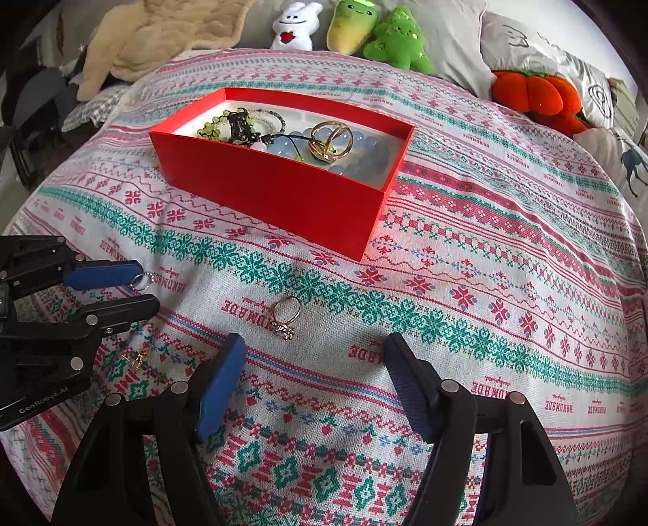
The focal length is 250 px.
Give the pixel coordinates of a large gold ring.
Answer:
(331, 142)

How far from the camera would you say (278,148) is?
5.70 inches

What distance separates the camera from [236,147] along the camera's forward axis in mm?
119

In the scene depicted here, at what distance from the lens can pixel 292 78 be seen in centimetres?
30.3

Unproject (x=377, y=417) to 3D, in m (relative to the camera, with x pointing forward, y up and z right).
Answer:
(0.099, -0.066, 0.028)

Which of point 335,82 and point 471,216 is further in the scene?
point 335,82

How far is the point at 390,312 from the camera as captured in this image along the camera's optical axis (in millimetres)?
123

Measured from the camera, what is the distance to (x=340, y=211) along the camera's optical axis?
0.414ft

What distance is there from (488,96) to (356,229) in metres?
0.77

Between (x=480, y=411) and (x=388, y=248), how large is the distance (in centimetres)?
11.5

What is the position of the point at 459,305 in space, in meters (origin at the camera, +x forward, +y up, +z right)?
(0.123, -0.018, 0.080)

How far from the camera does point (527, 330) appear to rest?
0.378 feet

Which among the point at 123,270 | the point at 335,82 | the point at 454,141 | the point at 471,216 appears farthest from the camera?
the point at 335,82

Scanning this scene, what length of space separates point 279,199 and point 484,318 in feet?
0.46

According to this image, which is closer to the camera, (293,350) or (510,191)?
(293,350)

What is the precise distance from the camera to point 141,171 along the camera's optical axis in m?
0.17

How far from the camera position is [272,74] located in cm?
30.9
